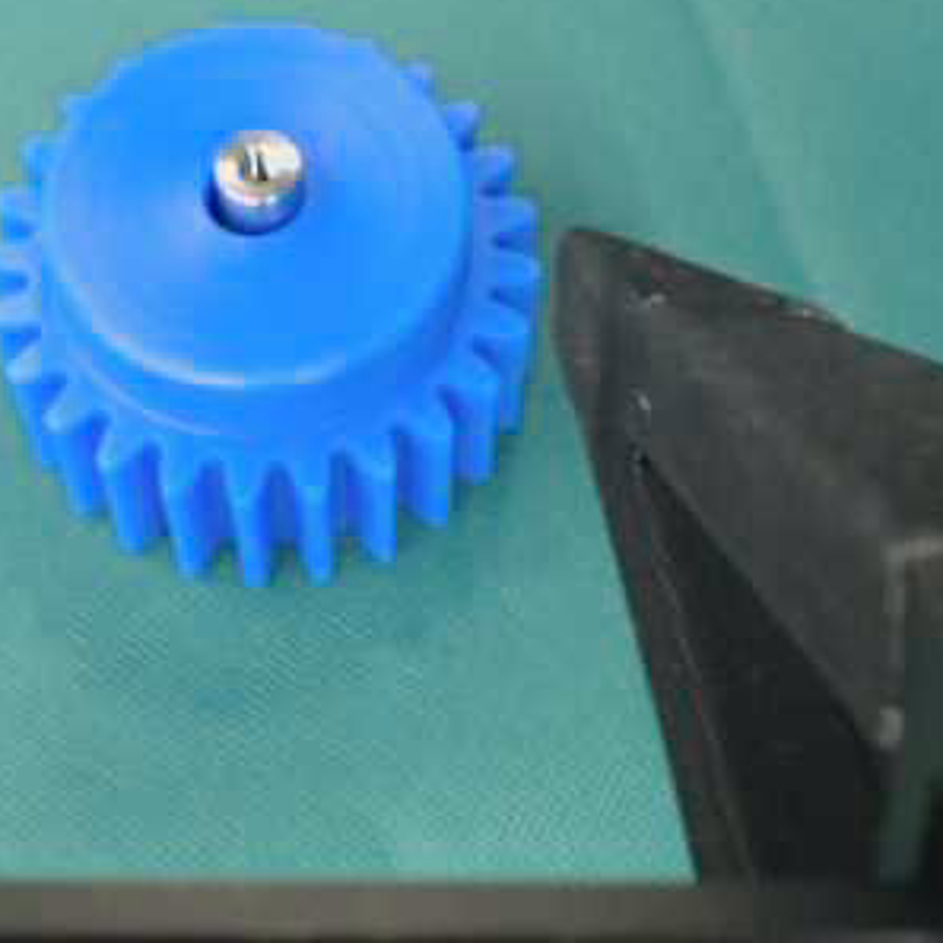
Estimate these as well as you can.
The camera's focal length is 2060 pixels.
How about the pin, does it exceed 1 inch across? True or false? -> False.
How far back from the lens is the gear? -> About 10.8 inches.
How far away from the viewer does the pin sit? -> About 10.9 inches.
